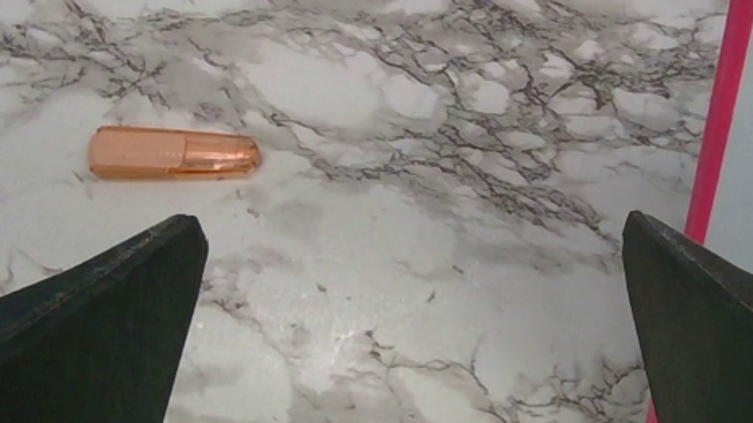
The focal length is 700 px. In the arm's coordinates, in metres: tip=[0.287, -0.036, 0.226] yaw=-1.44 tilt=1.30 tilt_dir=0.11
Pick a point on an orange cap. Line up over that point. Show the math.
Orange cap: at (174, 151)
Spot straight below the gripper: (395, 360)
Offset right in the image ≈ -0.117 m
Offset up in the image ≈ 0.101 m
Image right, in the arm's axes = (cos(yaw), sin(yaw)) = (cos(-1.44), sin(-1.44)) = (0.130, -0.991)
Image up, in the arm's axes = (-sin(yaw), cos(yaw)) = (0.991, 0.130)
Move = offset right * image right + offset up * image up = -0.117 * (0.130, -0.991) + 0.101 * (0.991, 0.130) = (0.085, 0.129) m
New position = tip + move = (0.287, -0.036) + (0.085, 0.129) = (0.372, 0.093) m
Distance to move = sqrt(0.085^2 + 0.129^2) = 0.154 m
Lined up before moving (within 0.02 m)? 0.154 >= 0.02, so no
